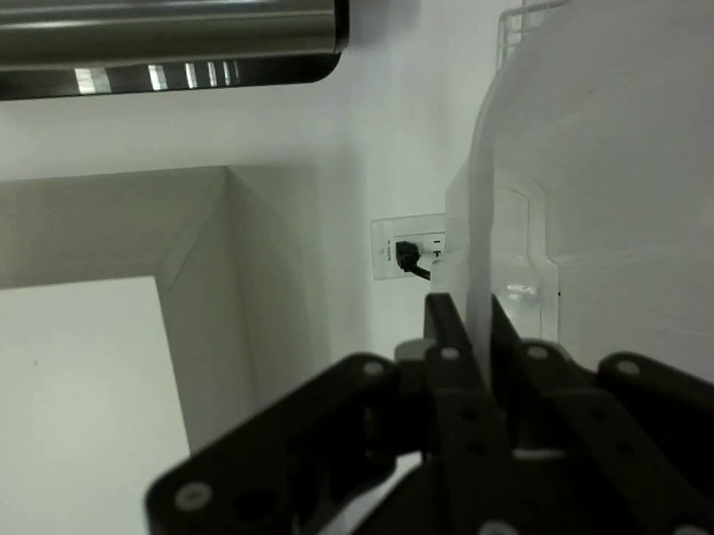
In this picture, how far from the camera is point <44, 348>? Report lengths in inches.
Roughly 11 inches.
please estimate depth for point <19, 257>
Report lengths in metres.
Roughly 0.32 metres.
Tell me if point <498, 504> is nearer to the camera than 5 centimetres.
No.
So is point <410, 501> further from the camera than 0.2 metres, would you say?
No.
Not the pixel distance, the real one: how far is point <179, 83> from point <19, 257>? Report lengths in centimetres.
Roughly 28 centimetres.
